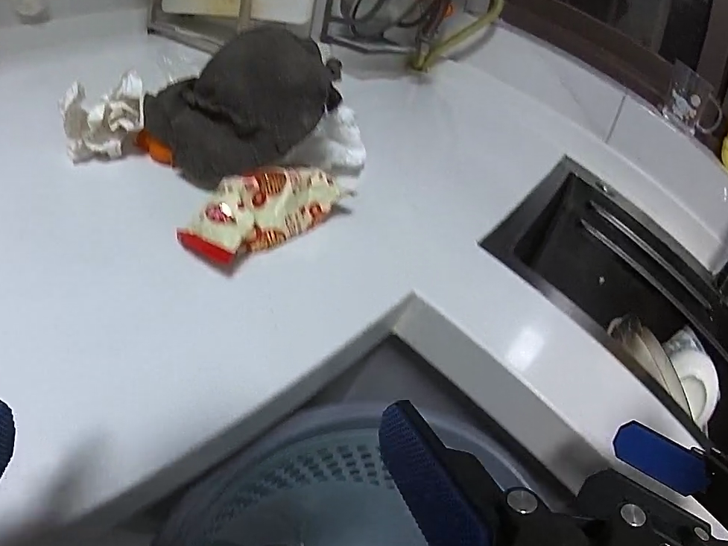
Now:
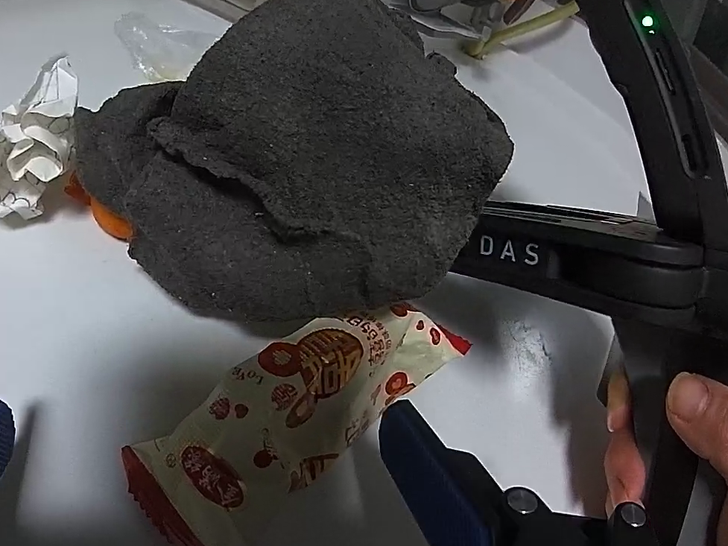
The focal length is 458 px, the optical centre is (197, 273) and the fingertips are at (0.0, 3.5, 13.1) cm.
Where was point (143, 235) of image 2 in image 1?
[180, 142]
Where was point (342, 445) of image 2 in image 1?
[286, 230]
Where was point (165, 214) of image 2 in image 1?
[191, 130]
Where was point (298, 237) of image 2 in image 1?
[248, 132]
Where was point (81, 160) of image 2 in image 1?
[148, 116]
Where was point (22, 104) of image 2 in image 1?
[114, 93]
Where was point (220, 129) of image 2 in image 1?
[214, 93]
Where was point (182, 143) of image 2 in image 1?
[198, 99]
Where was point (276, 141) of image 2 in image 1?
[238, 95]
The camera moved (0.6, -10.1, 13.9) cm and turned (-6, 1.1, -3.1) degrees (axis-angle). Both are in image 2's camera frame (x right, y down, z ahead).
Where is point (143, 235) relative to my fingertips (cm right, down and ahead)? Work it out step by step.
Match in image 1: (180, 142)
Lens distortion: small
With the camera's turn undone = (180, 142) rotated by (6, -1.1, 3.1) degrees = (179, 87)
Disparity in y = 87 - 235 = -148 px
Pixels from centre = 87 - 273 = -186 px
Depth = (focal length * move down - pixels from centre * move ahead) / disparity = (458 * (-10.1) - (-186) * 13.9) / (-148) = (-4625.8 - (-2585.4)) / (-148) = -2040.4 / (-148) = 13.8 cm
Right of the camera = (x - centre x) * depth / focal length = (143 - 197) * 13.8 / 458 = -1.6 cm
Down from the camera = (y - centre y) * depth / focal length = (235 - 273) * 13.8 / 458 = -1.1 cm
Offset = (right, down, depth) - fingertips = (-1.6, -1.1, 13.8) - (0.0, 3.5, 13.1) = (-1.6, -4.6, 0.7) cm
Would closing now pinch that exact spot? no
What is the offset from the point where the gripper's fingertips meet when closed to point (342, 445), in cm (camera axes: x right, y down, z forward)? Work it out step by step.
Match in image 1: (286, 230)
Lens distortion: large, but it has little effect on this depth
With the camera's turn undone = (286, 230) rotated by (6, -1.1, 3.1) degrees = (282, 186)
Disparity in y = 186 - 445 = -259 px
Pixels from centre = 186 - 273 = -87 px
Depth = (focal length * move down - pixels from centre * move ahead) / disparity = (458 * (-10.1) - (-87) * 13.9) / (-259) = (-4625.8 - (-1209.3)) / (-259) = -3416.5 / (-259) = 13.2 cm
Right of the camera: about 4.6 cm
Down from the camera: about 5.4 cm
Offset = (right, down, depth) - fingertips = (4.6, 5.4, 13.2) - (0.0, 3.5, 13.1) = (4.6, 1.9, 0.1) cm
Would closing now pinch that exact spot? no
